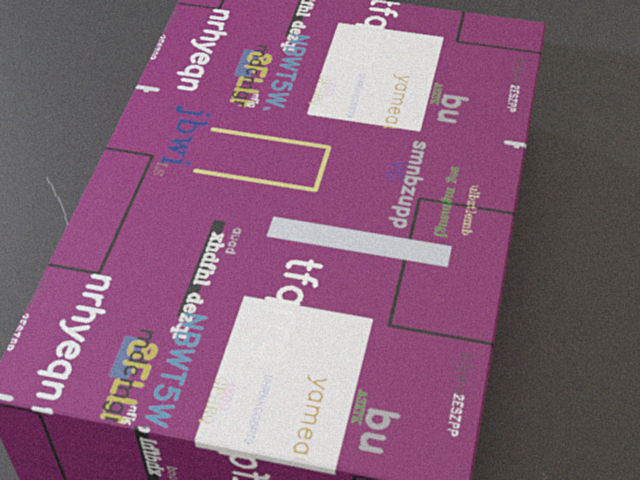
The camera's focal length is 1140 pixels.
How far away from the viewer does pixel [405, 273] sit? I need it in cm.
39.4
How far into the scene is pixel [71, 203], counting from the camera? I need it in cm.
49.7
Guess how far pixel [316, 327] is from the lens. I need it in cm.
38.0
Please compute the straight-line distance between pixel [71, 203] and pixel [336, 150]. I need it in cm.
13.3
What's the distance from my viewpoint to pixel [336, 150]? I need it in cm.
43.3
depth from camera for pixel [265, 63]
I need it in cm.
46.5
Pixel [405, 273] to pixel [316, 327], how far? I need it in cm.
3.8
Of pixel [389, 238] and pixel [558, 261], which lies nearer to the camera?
pixel [389, 238]
